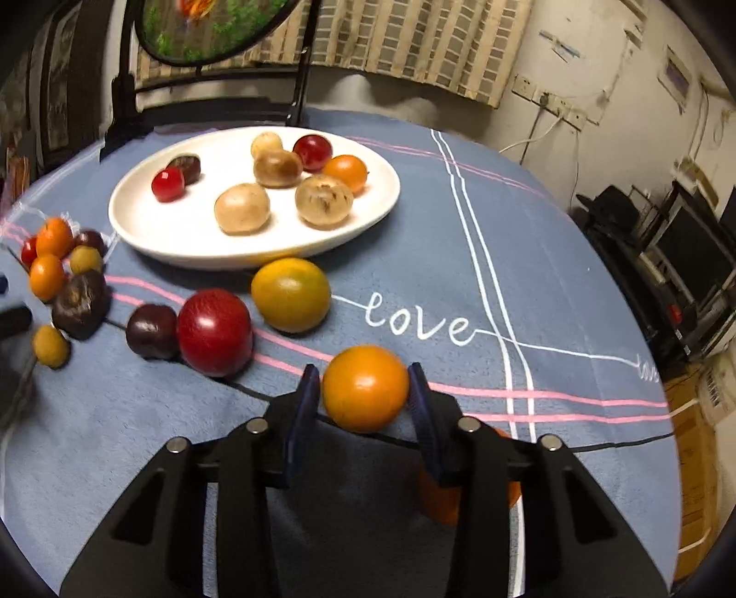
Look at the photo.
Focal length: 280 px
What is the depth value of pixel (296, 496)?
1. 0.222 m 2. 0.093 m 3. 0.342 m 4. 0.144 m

2.

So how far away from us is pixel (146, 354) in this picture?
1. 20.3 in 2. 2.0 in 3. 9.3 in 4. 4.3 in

4.

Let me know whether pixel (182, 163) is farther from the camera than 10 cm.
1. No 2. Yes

2.

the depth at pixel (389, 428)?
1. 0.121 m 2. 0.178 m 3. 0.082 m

1.

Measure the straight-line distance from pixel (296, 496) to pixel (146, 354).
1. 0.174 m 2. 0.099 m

2.

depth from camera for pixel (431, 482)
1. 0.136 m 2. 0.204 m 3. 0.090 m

3.

